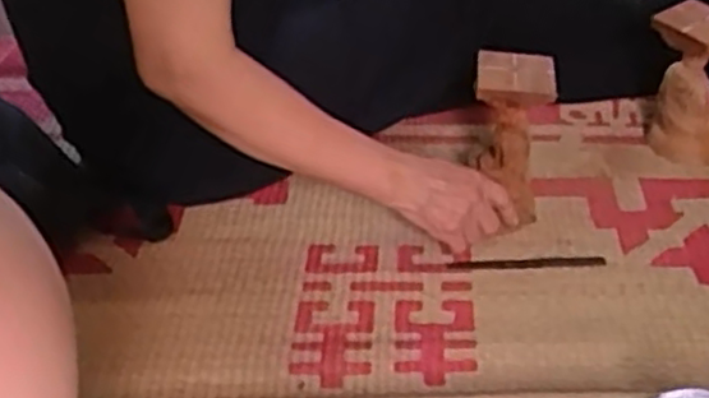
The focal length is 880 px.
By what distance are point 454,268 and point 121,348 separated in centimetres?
32.9

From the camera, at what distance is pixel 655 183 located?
0.999 metres

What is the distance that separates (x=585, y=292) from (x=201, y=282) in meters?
0.378

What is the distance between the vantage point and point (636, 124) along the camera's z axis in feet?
3.638

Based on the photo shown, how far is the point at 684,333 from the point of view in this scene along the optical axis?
2.629ft

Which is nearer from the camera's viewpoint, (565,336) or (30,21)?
(565,336)

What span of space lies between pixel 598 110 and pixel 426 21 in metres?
0.269

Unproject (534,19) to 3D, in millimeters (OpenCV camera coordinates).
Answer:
(227, -226, 1099)

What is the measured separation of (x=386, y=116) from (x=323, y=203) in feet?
0.535

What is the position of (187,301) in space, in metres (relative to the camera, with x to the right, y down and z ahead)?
(-0.160, 0.099, 0.855)

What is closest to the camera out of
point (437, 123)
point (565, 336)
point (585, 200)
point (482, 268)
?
point (565, 336)

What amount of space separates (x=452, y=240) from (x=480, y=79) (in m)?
0.160

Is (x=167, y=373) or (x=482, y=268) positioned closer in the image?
(x=167, y=373)

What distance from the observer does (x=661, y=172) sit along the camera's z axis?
107.1 cm

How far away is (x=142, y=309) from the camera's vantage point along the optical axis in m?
0.829

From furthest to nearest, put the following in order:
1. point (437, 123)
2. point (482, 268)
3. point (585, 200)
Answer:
point (437, 123), point (585, 200), point (482, 268)

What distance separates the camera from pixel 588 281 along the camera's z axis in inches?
34.21

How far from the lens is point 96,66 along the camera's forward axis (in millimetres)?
902

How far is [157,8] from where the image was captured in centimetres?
71.3

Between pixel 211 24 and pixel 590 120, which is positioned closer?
pixel 211 24

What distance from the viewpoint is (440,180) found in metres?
0.848

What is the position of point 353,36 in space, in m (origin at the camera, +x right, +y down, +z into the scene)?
(-0.001, -0.184, 1.001)

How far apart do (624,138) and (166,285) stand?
0.587 meters
